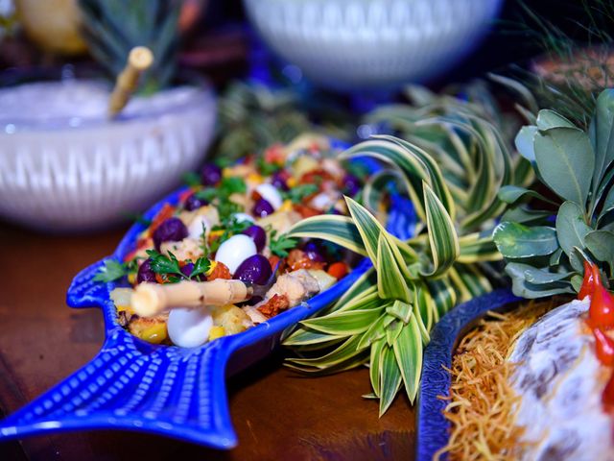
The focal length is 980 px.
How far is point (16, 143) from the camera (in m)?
0.848
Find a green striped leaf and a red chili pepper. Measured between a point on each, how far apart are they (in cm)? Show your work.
Green striped leaf: at (439, 234), depth ≈ 68.0 cm
Red chili pepper: at (589, 279), depth ≈ 61.7 cm
Gap in the image plane ≈ 9.0 cm
Depth gap = 68.0 − 61.7 = 6.3 cm
Distance = √(gap in the image plane² + depth gap²) = √(9.0² + 6.3²) = 11.0 cm
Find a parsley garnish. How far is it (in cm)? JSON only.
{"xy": [175, 267], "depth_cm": 66.0}
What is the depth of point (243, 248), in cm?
69.7
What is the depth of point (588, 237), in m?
0.626
